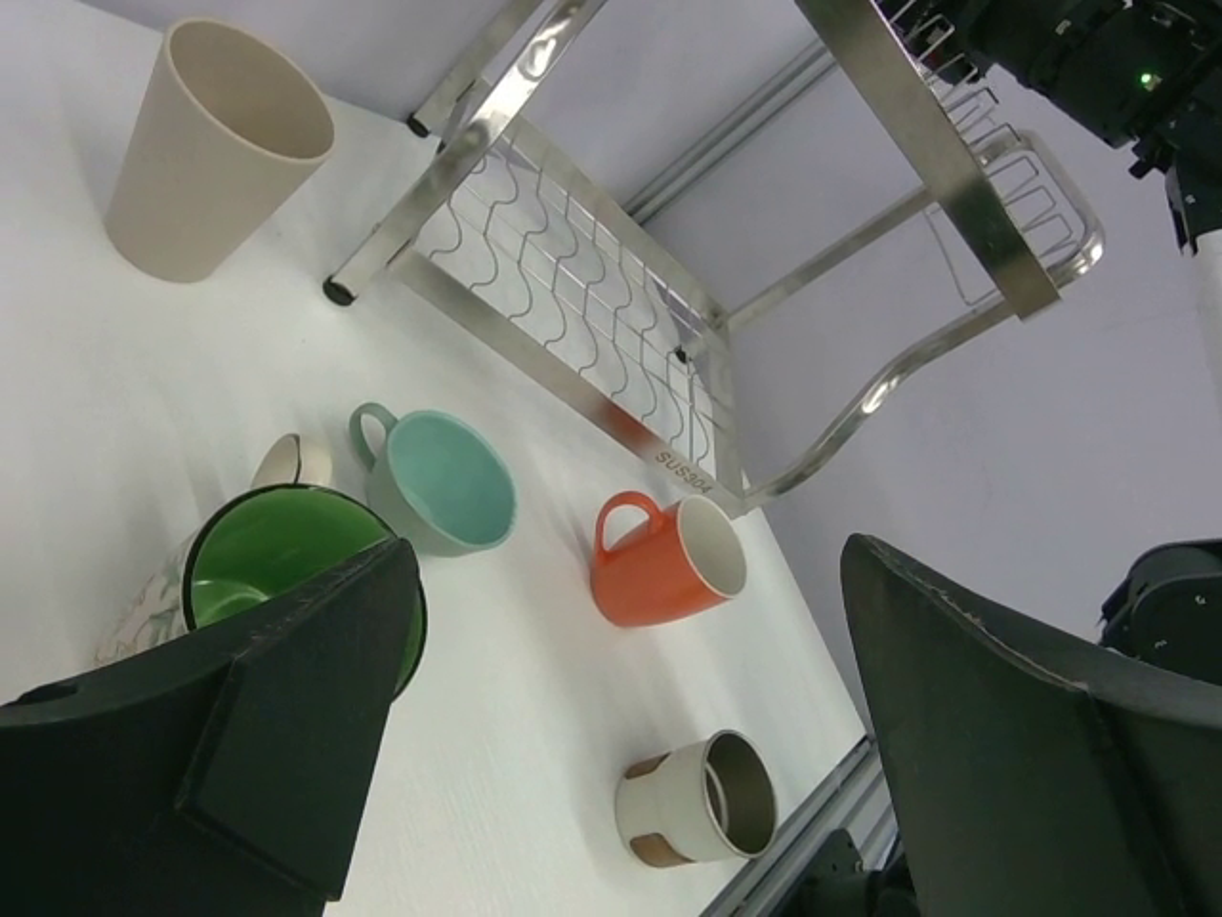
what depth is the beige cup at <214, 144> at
35.4cm.

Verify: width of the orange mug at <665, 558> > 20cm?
No.

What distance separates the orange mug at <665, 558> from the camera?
52.8cm.

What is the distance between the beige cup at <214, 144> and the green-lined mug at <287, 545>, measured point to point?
19.5cm.

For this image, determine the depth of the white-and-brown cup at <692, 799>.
45.7cm.

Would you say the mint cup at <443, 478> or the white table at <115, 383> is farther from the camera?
The mint cup.

